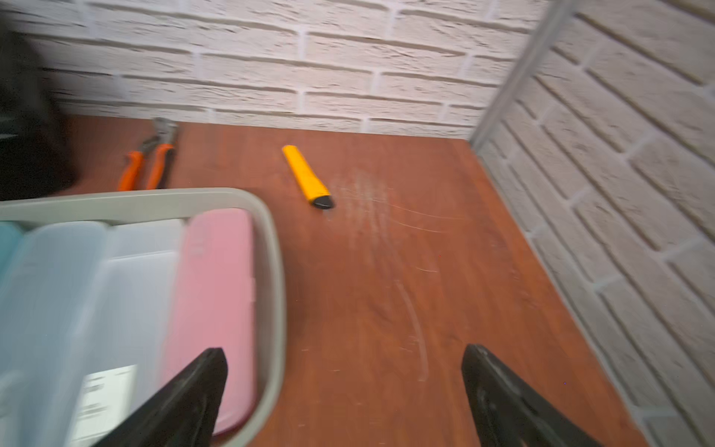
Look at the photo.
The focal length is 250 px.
Query: Lateral offset, tool tip to the pink case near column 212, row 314 in centimetres?
Result: left by 13.7
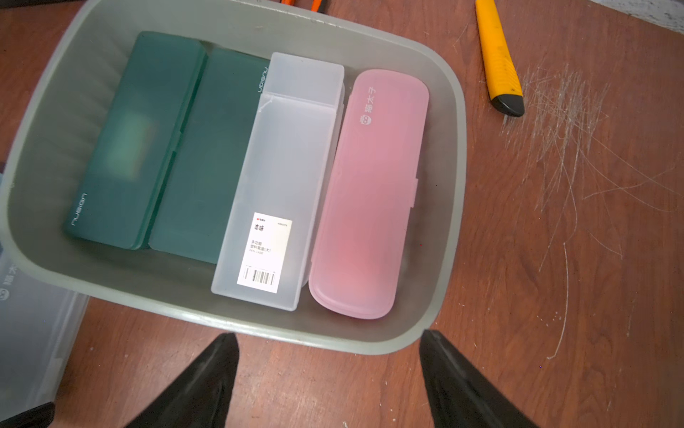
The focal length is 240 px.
Query: Lateral offset, tool tip to the pink case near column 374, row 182 in centimetres?
Result: right by 3.6
